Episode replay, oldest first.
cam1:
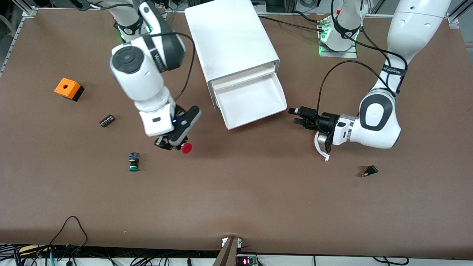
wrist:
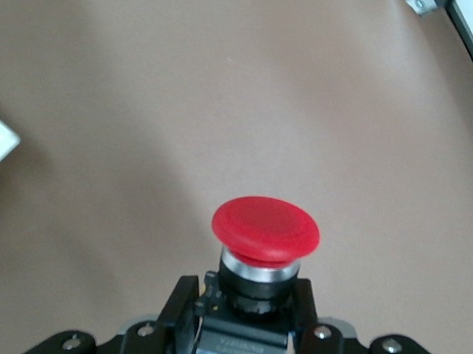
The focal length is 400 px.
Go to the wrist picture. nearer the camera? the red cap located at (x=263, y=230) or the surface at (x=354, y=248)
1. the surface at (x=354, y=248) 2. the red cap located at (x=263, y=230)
2. the red cap located at (x=263, y=230)
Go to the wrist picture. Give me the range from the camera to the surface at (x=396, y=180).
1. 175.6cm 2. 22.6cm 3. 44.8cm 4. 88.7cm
3. 44.8cm
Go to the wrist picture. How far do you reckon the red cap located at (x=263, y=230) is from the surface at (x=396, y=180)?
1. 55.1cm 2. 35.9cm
2. 35.9cm
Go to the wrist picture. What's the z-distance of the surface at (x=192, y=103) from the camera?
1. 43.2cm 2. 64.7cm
1. 43.2cm
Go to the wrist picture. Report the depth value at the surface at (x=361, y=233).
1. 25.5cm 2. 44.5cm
2. 44.5cm
